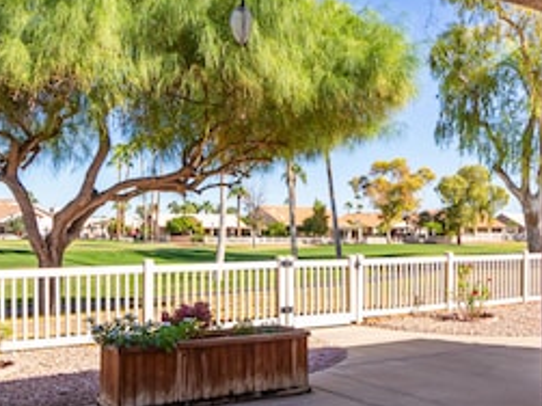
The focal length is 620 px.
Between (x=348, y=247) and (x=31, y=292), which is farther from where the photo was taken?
(x=348, y=247)

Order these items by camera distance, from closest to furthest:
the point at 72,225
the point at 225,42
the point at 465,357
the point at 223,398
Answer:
the point at 223,398 < the point at 465,357 < the point at 225,42 < the point at 72,225

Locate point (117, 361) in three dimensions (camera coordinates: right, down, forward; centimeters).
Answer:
(-116, 120, 456)

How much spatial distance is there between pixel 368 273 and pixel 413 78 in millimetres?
3625

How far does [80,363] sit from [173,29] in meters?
4.97

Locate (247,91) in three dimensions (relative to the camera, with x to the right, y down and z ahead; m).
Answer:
(-0.37, -1.68, 9.45)

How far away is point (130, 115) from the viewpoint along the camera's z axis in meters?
9.91

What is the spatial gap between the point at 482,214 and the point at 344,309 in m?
40.5

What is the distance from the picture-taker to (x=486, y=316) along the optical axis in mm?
10184

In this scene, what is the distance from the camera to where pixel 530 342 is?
803 cm

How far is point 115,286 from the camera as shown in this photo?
7.85 meters

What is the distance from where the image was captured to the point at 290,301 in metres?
9.01

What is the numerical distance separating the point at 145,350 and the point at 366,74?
7.20 m

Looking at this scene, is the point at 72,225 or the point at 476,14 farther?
the point at 476,14

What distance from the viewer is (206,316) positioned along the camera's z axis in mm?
5208

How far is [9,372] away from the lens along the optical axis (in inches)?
245

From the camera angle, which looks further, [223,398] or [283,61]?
[283,61]

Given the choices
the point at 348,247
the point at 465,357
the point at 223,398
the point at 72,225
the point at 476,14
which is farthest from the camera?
the point at 348,247

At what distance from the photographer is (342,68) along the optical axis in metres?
10.5

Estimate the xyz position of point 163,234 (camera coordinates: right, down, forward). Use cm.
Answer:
(-1229, 363, 6944)

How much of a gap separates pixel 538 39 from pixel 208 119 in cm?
798

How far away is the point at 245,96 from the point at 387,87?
103 inches

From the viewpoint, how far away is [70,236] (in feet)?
36.0
